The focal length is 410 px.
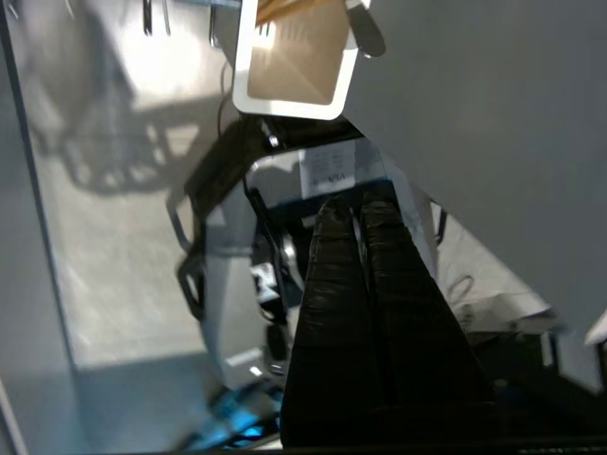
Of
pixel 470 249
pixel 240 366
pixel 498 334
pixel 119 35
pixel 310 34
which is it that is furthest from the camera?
pixel 470 249

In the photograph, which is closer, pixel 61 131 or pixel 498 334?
pixel 498 334

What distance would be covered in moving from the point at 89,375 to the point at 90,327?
19.9cm

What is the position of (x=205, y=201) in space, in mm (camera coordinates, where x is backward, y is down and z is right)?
(-757, -46, -179)

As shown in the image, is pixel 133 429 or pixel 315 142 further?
pixel 133 429

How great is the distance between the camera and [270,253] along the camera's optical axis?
0.84 metres

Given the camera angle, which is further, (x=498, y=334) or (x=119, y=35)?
(x=119, y=35)

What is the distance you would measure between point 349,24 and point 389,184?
0.54 m

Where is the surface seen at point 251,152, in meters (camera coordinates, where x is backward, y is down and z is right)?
(-0.690, -0.124, -0.085)

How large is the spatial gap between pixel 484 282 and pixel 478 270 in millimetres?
84

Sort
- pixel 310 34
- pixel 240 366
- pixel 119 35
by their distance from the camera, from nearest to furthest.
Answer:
pixel 310 34 < pixel 119 35 < pixel 240 366

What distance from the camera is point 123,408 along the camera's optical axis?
130.3cm

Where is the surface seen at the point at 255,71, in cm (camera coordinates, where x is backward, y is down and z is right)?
(-27.8, -10.4, -3.2)

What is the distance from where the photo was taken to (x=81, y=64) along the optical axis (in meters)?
0.69

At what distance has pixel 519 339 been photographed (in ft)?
1.56

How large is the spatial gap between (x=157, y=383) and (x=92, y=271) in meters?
0.50

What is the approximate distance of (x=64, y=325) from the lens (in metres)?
1.02

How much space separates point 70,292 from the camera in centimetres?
97.3

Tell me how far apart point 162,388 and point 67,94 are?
941 millimetres

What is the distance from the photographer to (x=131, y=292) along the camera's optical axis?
3.385 feet

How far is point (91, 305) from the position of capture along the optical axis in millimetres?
1015

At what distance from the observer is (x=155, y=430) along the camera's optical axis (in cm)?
143.8

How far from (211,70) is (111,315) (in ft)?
2.19
